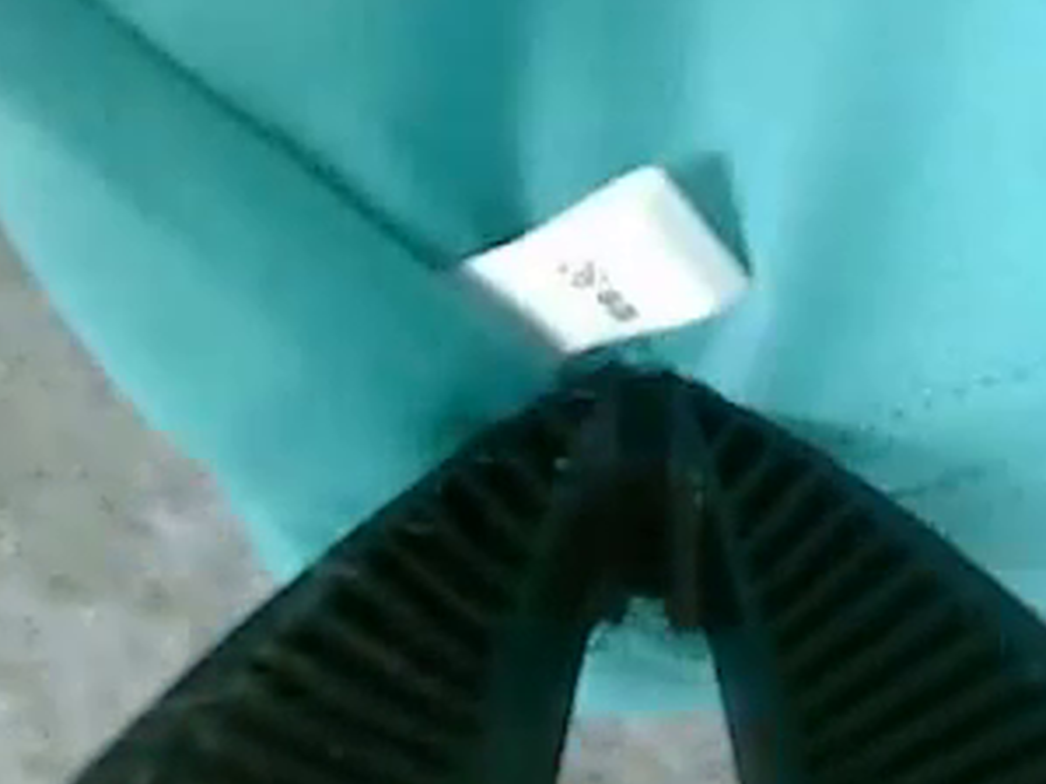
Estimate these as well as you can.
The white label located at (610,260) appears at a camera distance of 12 centimetres.
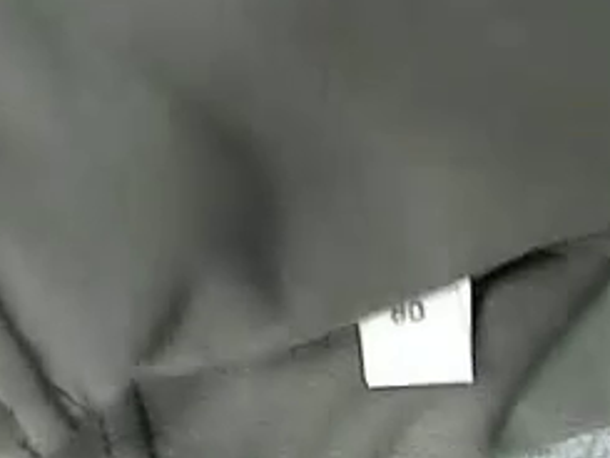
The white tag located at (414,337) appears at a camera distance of 17 centimetres.
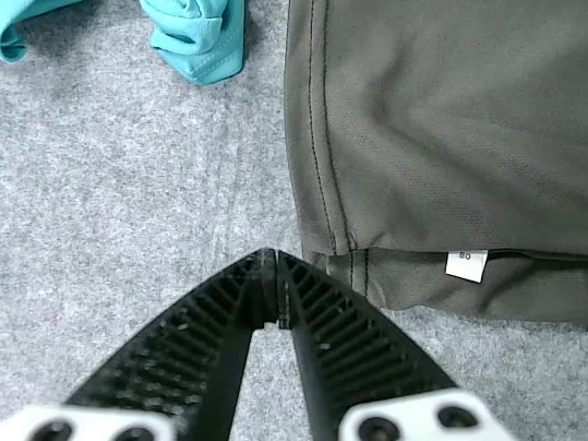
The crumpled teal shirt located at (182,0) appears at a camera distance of 20 centimetres.
